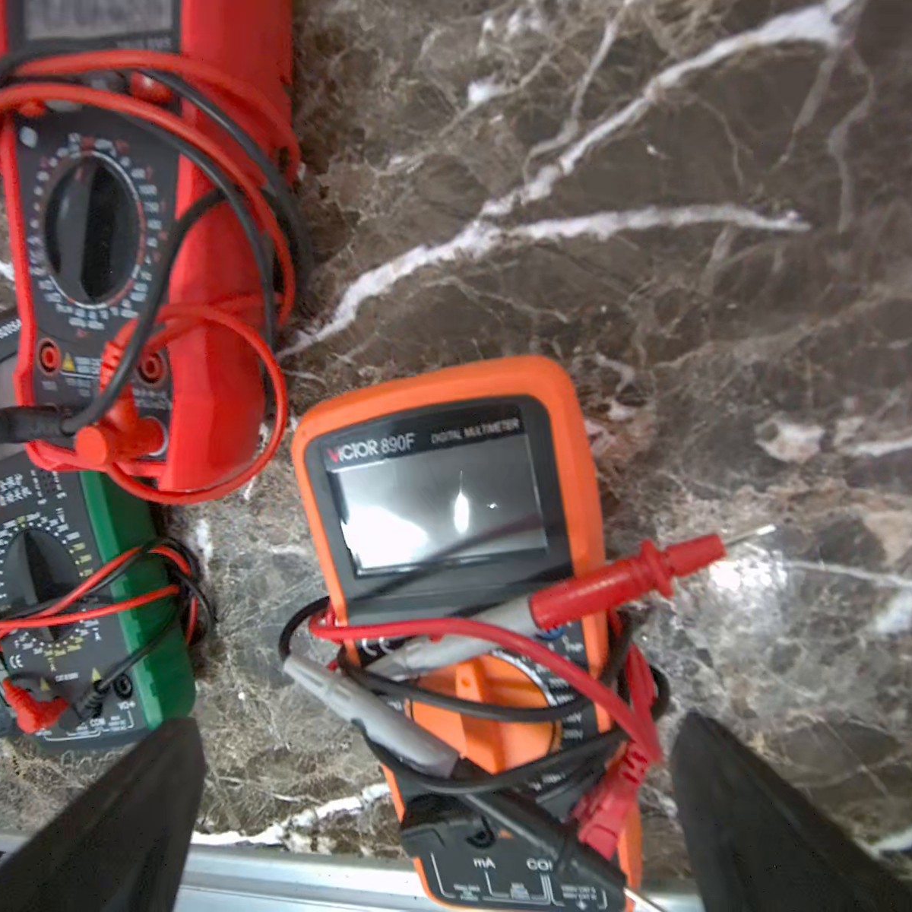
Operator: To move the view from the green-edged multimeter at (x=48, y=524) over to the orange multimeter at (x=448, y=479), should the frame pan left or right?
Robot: right
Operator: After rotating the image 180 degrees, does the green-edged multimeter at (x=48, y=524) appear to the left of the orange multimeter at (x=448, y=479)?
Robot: no
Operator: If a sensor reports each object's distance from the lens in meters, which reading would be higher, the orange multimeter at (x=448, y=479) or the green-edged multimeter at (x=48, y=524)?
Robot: the green-edged multimeter
